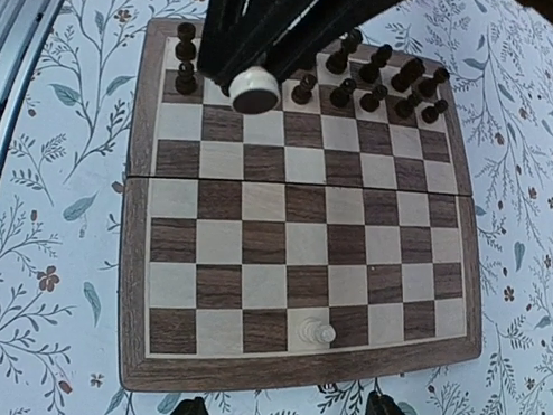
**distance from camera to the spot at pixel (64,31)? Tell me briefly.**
Relative to the camera, the spot at pixel (64,31) sits at a depth of 0.285 meters.

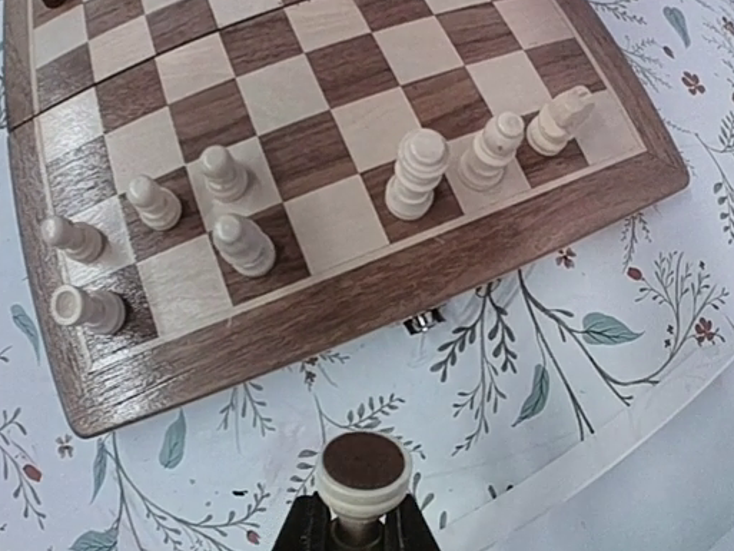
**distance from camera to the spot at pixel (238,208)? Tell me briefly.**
Relative to the camera, the spot at pixel (238,208) sits at a depth of 0.177 meters.

